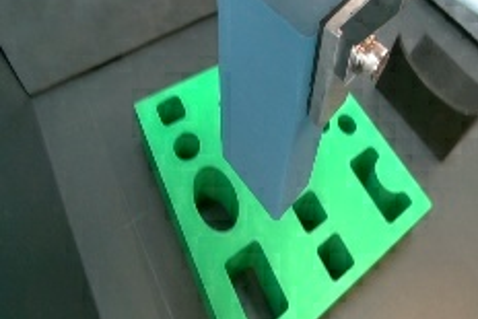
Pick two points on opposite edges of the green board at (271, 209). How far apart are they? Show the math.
Real size ~ 23.4 cm
Endpoints: (184, 244), (399, 160)
Size in the image = sqrt((399 - 184)**2 + (244 - 160)**2) = 231 px
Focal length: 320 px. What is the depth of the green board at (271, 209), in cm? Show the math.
Depth = focal length * real size / size in the image = 320 * 23.4 / 231 = 32.4 cm
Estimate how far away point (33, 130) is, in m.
0.355
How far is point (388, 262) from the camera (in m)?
0.349
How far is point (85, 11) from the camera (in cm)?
41.0
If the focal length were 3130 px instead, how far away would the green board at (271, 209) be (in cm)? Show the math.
Depth = focal length * real size / size in the image = 3130 * 23.4 / 231 = 317.1 cm
